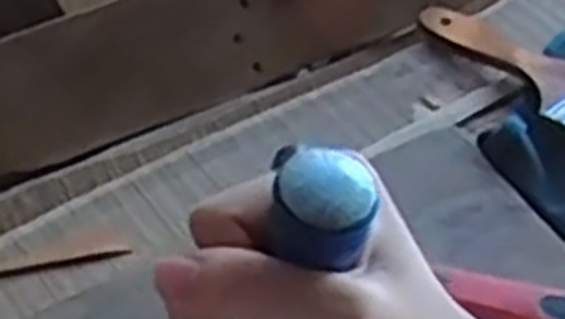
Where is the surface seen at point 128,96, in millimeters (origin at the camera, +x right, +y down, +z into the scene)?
(-94, -38, 682)

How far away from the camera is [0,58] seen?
0.646 meters

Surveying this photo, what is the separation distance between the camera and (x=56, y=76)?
663mm

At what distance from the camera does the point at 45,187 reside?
0.645 meters

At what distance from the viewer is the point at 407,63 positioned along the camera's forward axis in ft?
2.254

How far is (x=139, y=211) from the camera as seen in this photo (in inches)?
23.74

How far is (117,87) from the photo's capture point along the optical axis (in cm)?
68.0

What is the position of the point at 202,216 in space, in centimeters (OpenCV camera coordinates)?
(-2.3, 1.6, 32.2)

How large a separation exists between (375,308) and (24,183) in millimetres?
383

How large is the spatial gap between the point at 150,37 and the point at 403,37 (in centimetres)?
18.0

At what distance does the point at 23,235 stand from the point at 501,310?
0.249m

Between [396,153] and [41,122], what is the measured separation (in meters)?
0.210

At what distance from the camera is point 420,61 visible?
689 mm

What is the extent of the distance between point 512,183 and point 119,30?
25.4 centimetres

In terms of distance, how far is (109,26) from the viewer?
2.212ft

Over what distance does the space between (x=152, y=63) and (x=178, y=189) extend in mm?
109

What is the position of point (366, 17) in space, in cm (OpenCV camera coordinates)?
(5.7, -9.7, 75.1)

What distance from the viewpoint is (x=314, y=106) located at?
2.169ft
